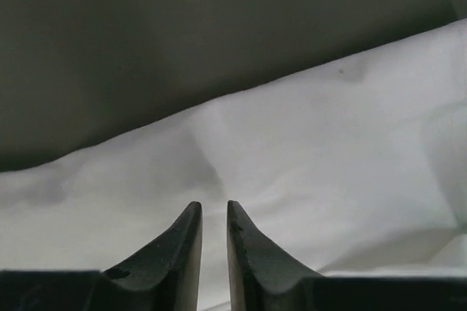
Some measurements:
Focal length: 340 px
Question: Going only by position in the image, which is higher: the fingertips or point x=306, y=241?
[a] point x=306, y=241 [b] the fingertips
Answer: [b]

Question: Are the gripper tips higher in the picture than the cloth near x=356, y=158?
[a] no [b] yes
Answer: [a]

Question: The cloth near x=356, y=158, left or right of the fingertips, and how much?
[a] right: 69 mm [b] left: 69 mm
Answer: [a]

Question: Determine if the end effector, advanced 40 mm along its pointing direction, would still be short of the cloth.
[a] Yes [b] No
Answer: [b]

